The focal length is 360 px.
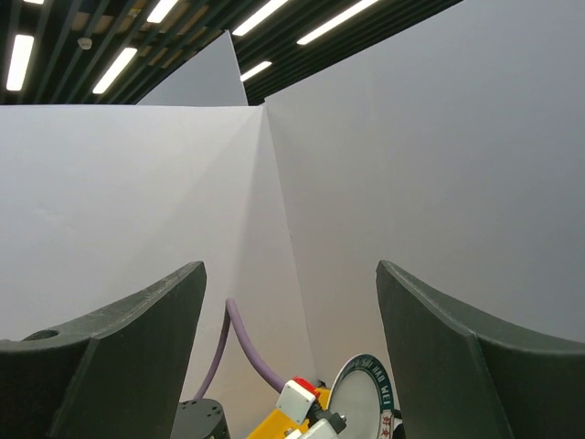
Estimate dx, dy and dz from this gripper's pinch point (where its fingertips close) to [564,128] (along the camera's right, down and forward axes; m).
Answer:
(0.481, -0.187, 0.477)

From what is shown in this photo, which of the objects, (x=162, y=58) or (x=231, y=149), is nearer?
(x=231, y=149)

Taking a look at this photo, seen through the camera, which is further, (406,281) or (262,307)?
(262,307)

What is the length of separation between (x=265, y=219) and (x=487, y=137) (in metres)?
0.663

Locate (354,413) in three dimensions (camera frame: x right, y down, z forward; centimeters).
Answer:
(9.8, 30.5, 57.1)

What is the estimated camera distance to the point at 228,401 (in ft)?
3.392

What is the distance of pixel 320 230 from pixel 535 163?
591 mm

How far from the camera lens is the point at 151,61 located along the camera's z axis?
3461mm

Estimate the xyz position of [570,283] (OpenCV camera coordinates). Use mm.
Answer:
(518, 113, 661)

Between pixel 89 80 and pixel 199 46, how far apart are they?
1.229 metres

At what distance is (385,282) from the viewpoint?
136 millimetres

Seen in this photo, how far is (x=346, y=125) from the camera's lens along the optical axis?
961mm

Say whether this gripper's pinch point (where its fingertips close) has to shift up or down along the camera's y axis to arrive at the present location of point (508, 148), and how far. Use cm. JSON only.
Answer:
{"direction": "up", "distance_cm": 16.5}

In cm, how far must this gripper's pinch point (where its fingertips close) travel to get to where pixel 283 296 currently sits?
105.3

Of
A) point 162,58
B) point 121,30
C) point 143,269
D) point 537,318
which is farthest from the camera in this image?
point 162,58

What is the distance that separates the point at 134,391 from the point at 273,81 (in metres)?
4.509

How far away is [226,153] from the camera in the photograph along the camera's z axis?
107.2 cm

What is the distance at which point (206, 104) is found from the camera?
1360 mm

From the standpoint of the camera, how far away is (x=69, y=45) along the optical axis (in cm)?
287.3

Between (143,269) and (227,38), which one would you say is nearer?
(143,269)

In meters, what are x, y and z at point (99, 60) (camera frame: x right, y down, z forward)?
(-1.755, -1.474, 3.219)

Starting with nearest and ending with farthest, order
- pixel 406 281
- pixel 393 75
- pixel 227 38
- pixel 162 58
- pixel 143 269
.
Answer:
pixel 406 281 → pixel 393 75 → pixel 143 269 → pixel 227 38 → pixel 162 58

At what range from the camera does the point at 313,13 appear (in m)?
3.095

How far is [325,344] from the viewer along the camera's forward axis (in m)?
1.189

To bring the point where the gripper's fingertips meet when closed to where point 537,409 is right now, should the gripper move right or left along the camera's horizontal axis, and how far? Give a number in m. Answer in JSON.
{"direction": "right", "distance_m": 0.040}

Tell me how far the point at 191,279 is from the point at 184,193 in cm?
89.8

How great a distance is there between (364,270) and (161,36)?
2982 millimetres
